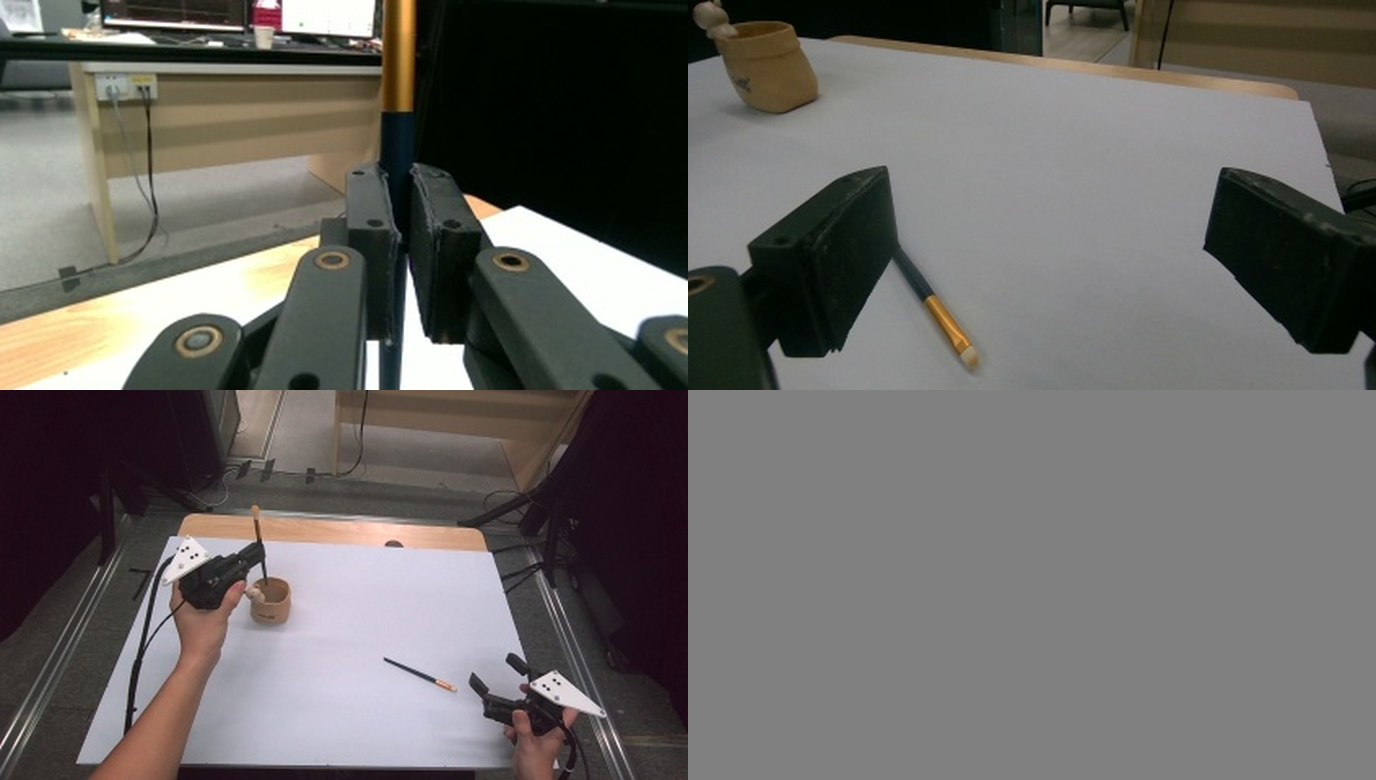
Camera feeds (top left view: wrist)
the brush located at (395, 145) camera range (inches) = 4.2
the brush located at (395, 145) ↔ the point at (660, 133) distance (inches) = 45.3
distance from camera to the point at (444, 27) (inches) = 55.2
farther target (the point at (527, 198), the point at (660, 133)) = point at (527, 198)
camera-to-point at (263, 72) distance (inches) = 59.4
